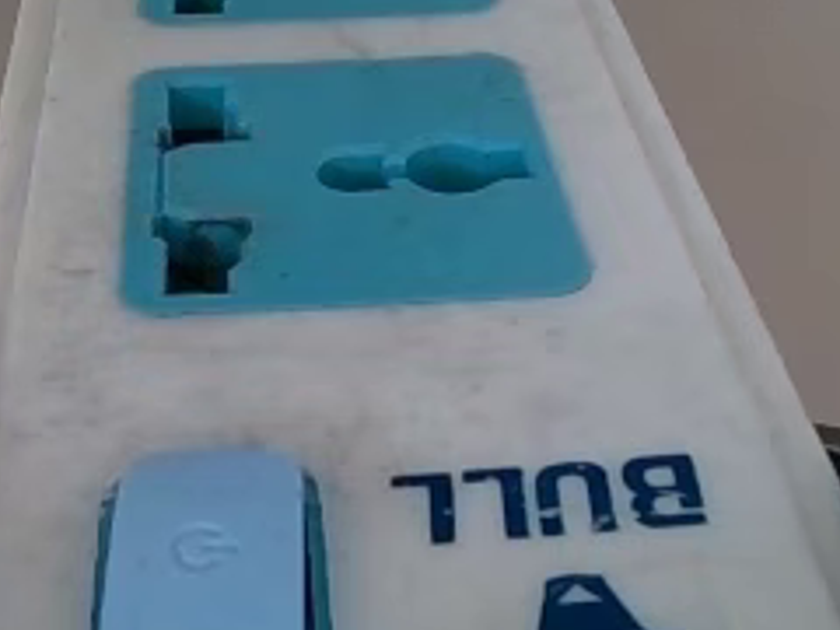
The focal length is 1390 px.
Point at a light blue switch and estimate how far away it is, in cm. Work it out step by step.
Position in the image: (201, 621)
Endpoints: (99, 596), (306, 596)
Size in the image = 306 − 99 = 207 px
True size ≈ 1.1 cm
Distance from the camera = focal length × true size / size in the image = 1390 × 1.1 / 207 = 7.4 cm
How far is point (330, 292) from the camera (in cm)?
9.6
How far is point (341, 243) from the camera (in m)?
0.100
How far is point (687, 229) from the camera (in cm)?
10.1
